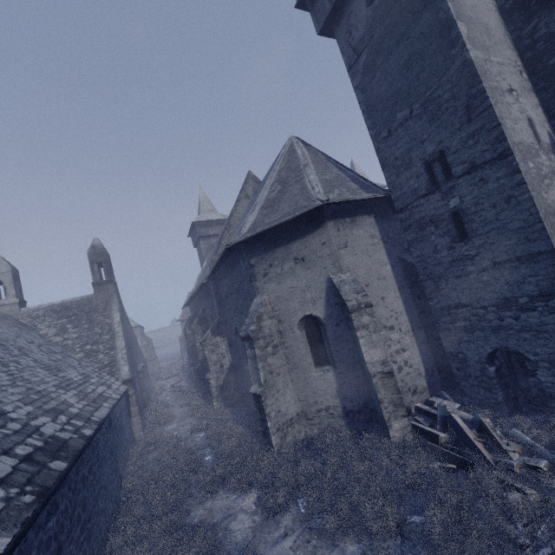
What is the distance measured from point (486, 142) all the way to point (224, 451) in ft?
38.7

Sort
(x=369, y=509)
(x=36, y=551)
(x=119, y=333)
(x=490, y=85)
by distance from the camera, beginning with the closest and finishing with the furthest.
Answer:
(x=36, y=551) → (x=369, y=509) → (x=490, y=85) → (x=119, y=333)

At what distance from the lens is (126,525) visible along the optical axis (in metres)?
7.07

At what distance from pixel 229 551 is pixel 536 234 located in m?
9.43

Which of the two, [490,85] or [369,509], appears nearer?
[369,509]

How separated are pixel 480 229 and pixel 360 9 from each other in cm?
794

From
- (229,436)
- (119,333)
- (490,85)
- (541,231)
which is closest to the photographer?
(541,231)

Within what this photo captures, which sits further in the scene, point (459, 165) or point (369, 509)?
point (459, 165)

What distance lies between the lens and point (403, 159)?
28.2 ft

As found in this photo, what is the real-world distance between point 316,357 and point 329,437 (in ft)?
7.76

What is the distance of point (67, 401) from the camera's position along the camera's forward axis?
8.10 meters

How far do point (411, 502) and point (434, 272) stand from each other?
588 centimetres

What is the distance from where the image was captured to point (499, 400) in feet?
24.9

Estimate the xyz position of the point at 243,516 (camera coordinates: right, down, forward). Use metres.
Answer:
(-0.82, 5.69, 6.61)

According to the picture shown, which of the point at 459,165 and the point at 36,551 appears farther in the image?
the point at 459,165

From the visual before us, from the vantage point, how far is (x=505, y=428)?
6.40 meters

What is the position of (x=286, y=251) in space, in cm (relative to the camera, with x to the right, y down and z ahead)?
(32, -90, 973)

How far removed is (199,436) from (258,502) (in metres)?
6.35

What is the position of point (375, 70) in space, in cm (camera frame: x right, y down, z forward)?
(311, -659, 884)

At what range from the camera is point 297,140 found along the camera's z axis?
40.1 feet

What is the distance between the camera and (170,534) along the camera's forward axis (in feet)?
21.0

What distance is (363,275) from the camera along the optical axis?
9164 mm

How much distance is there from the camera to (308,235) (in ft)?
30.7
